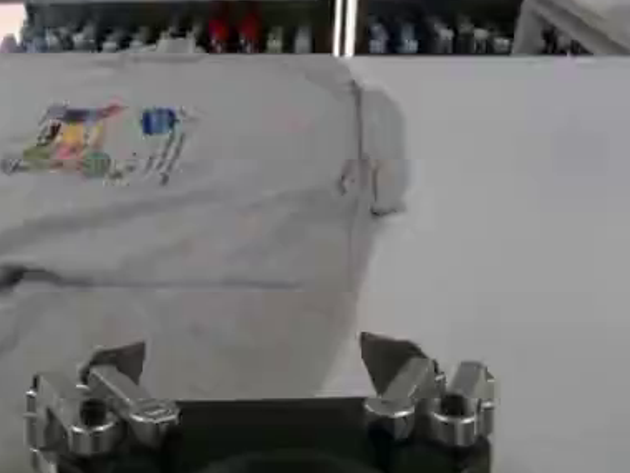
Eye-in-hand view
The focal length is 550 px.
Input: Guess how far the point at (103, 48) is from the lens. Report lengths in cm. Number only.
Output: 135.5
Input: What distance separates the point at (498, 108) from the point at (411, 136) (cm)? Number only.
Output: 10.8
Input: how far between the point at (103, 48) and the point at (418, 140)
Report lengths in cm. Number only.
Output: 115.0
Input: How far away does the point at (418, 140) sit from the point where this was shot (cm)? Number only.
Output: 48.2
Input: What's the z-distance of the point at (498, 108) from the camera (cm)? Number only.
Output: 54.0
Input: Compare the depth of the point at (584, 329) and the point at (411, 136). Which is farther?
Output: point at (411, 136)
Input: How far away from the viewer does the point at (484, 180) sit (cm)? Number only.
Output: 43.3
